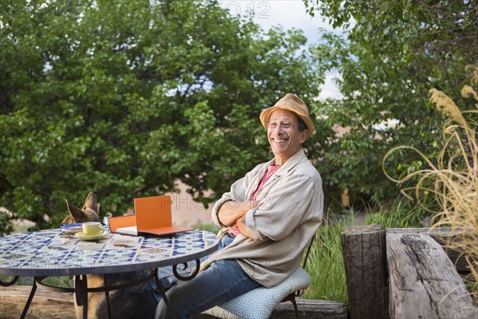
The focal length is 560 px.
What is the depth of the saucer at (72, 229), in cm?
313.5
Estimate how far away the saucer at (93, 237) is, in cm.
280.5
